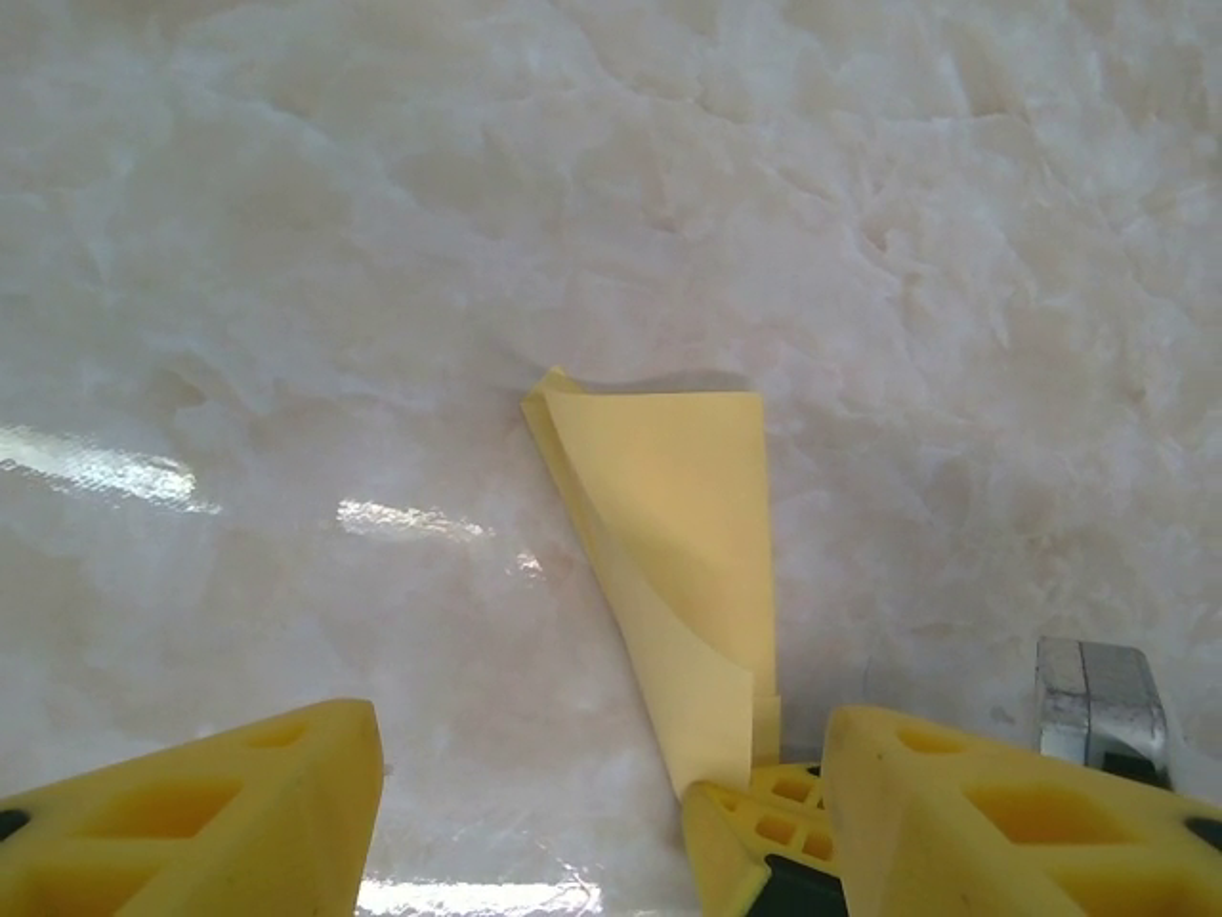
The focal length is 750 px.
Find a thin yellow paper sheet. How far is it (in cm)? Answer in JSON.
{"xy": [659, 476], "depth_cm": 23.2}
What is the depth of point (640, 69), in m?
0.232
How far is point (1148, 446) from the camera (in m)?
0.325
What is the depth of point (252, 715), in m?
0.188
